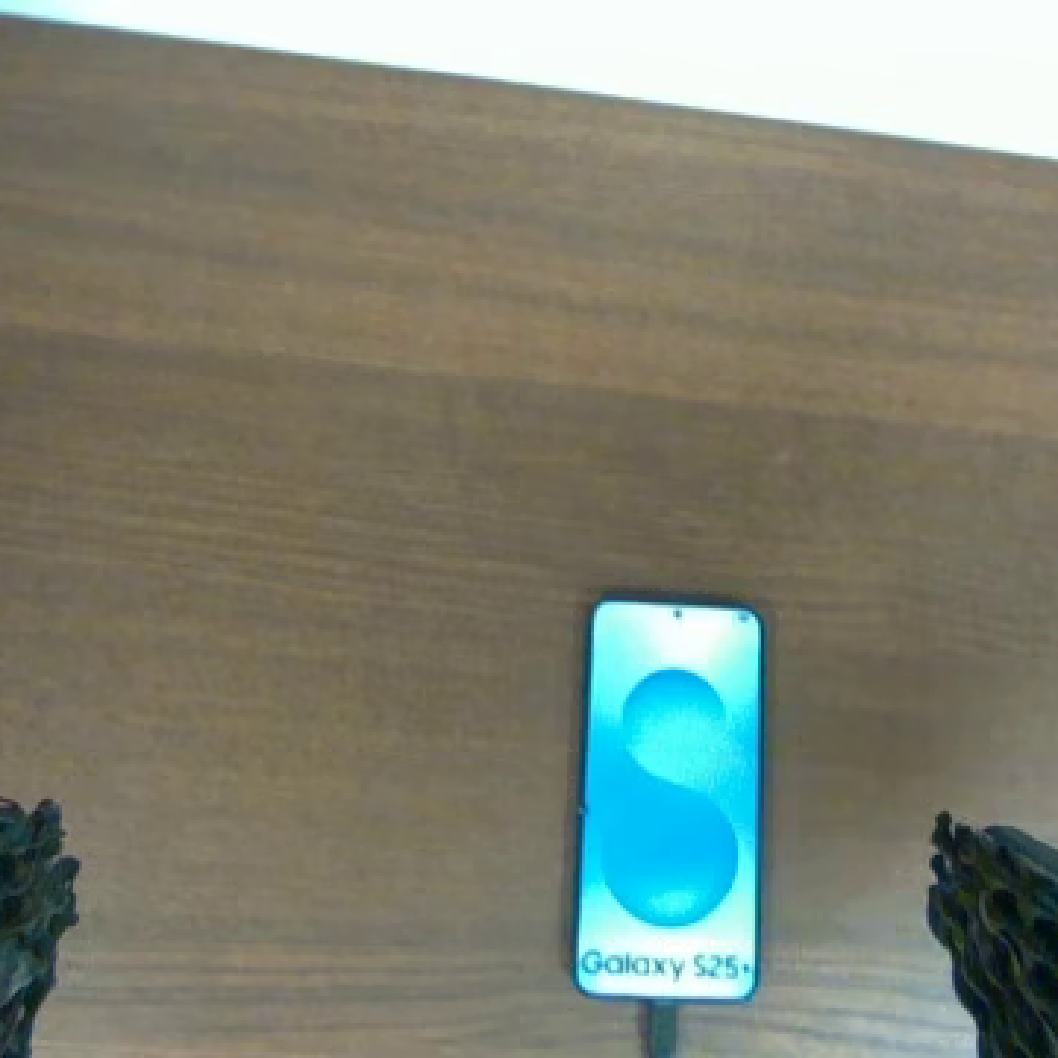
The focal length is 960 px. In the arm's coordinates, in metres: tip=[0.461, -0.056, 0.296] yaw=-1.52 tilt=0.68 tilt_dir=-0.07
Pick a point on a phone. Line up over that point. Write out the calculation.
Phone: pixel (668, 936)
Going straight down, the gripper lands at: (443, 771)
Error right in the image ≈ 0.092 m
Error up in the image ≈ -0.064 m
Image right, in the arm's axes = (cos(yaw), sin(yaw)) = (cos(-1.52), sin(-1.52)) = (0.051, -0.999)
Image up, in the arm's axes = (-sin(yaw), cos(yaw)) = (0.999, 0.051)
Move = error right × image right + error up × image up = 0.092 × (0.051, -0.999) + (-0.064) × (0.999, 0.051) = (-0.059, -0.095) m
Target = tip + move = (0.461, -0.056) + (-0.059, -0.095) = (0.402, -0.151) m
Distance to move = √((-0.059)² + (-0.095)²) = 0.112 m
Lined up already (within 0.02 m)? 0.112 ≥ 0.02, so no
